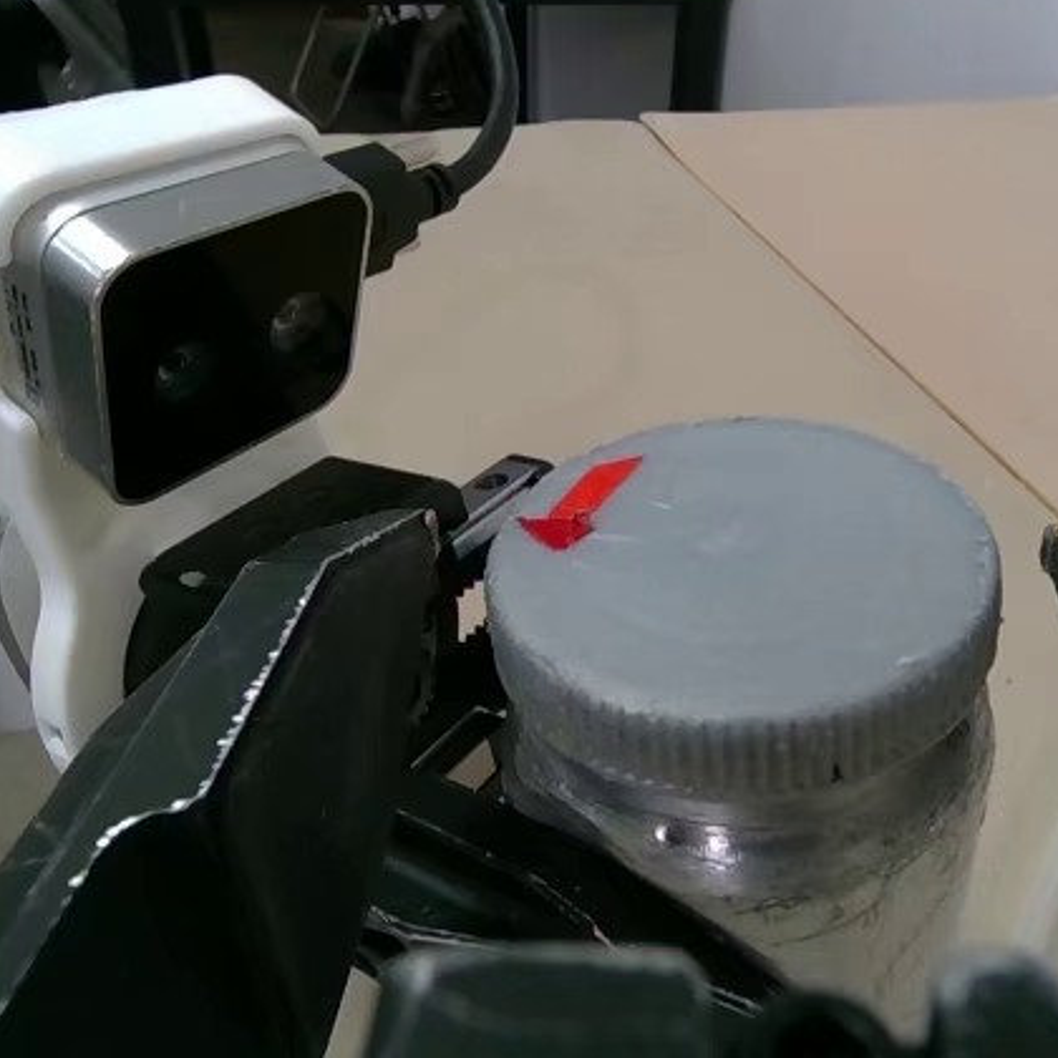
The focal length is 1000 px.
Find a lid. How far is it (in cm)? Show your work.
Location: (744, 563)
Edge pixels: (492, 630), (999, 584)
Apparent size = sqrt((999 - 492)^2 + (630 - 584)^2) = 509 px
Physical size ≈ 4.7 cm
Distance = focal length * physical size / apparent size = 1000 * 4.7 / 509 = 9.2 cm
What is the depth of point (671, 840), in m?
0.09
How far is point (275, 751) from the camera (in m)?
0.06
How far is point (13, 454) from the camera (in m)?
0.13
